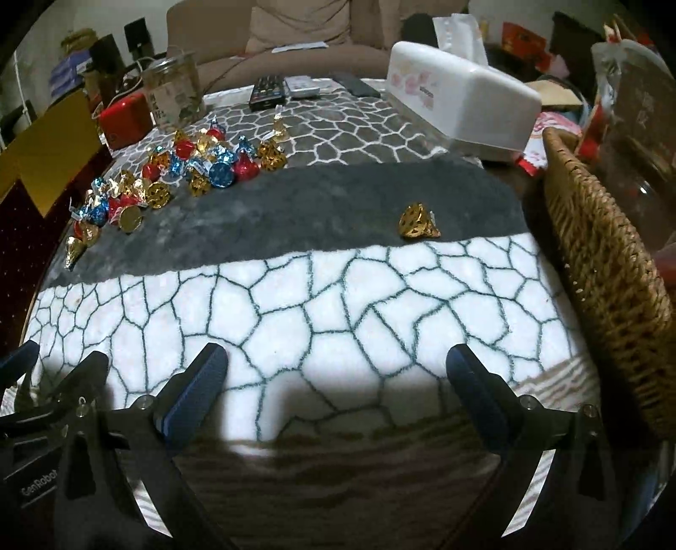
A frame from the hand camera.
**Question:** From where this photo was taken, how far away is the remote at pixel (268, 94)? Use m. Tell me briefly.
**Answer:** 0.282 meters or so.

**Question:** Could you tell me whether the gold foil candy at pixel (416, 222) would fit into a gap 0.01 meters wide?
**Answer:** Nope.

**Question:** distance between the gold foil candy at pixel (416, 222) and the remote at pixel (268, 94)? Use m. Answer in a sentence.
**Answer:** It comes to 0.287 meters.

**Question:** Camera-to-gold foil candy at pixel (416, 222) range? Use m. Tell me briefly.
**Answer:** About 0.140 meters from the camera.

